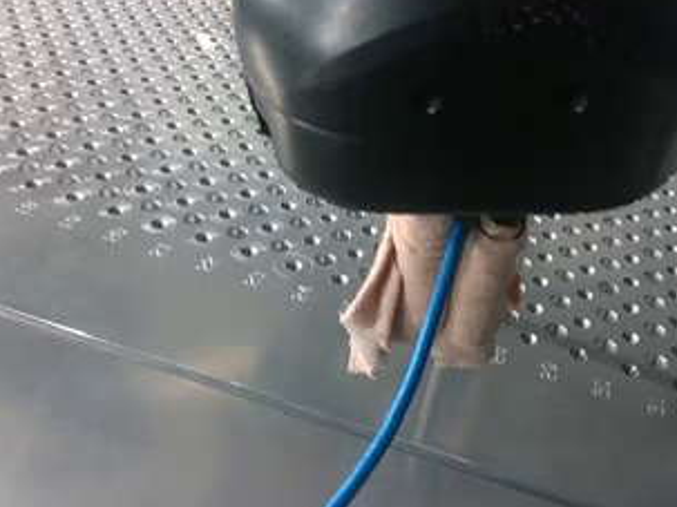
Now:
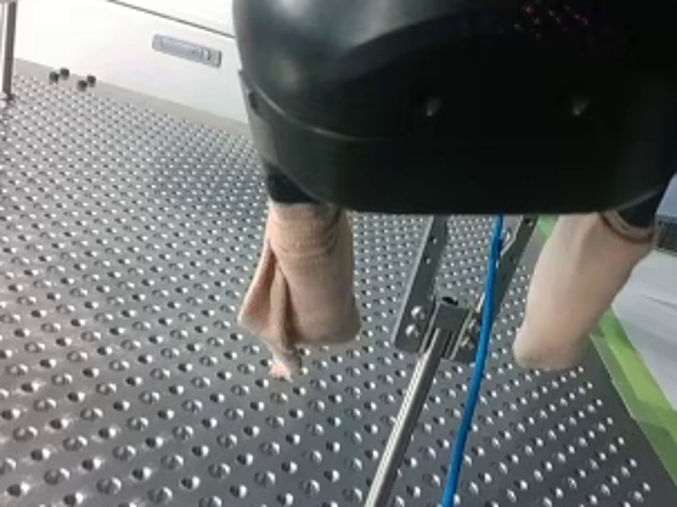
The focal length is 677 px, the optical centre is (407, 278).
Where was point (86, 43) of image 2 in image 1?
out of view
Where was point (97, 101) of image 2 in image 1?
out of view
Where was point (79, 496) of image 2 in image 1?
[232, 214]
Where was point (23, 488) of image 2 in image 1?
[189, 201]
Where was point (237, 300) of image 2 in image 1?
hidden
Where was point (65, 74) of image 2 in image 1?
out of view
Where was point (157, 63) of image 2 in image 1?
out of view
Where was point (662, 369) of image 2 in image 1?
out of view
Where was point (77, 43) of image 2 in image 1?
out of view
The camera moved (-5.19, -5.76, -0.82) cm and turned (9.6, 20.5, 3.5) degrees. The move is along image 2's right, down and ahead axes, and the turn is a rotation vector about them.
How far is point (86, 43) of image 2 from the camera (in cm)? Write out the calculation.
Match in image 1: out of view, so can't triangulate
Depth ≈ 116.8 cm
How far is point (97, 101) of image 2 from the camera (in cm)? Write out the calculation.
Match in image 1: out of view, so can't triangulate
Depth ≈ 72.3 cm
